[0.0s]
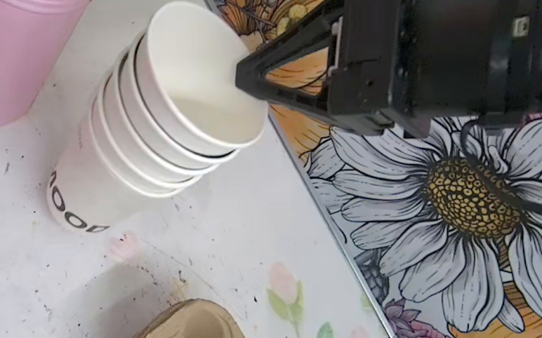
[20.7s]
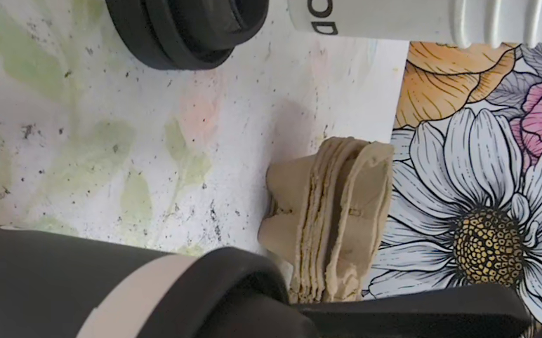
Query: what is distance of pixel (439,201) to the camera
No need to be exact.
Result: 30 in
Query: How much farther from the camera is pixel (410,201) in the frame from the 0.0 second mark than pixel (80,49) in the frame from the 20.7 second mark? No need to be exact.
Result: 19 in
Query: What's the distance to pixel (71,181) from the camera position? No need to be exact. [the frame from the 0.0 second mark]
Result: 13 in
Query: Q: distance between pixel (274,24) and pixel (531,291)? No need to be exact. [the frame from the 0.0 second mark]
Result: 18 in
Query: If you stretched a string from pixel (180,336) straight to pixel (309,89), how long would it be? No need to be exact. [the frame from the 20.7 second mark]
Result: 14 in
